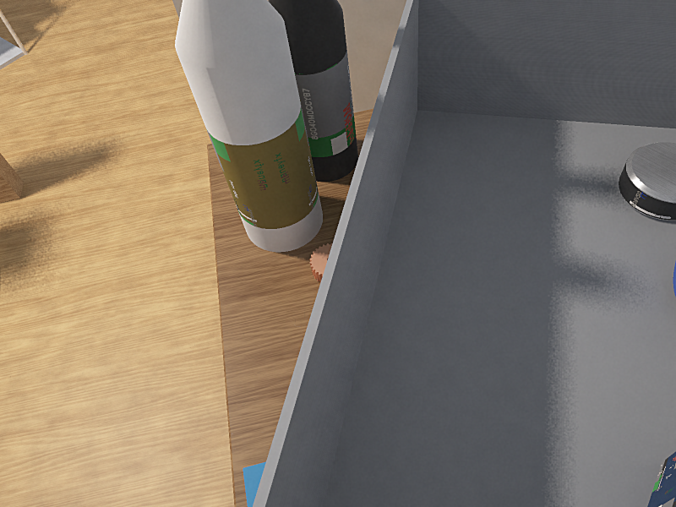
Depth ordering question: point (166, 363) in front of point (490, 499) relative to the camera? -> No
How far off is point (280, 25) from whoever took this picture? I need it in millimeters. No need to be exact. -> ~428 millimetres
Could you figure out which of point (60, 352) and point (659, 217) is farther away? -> Point (60, 352)
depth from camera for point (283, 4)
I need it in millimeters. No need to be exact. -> ~490 millimetres
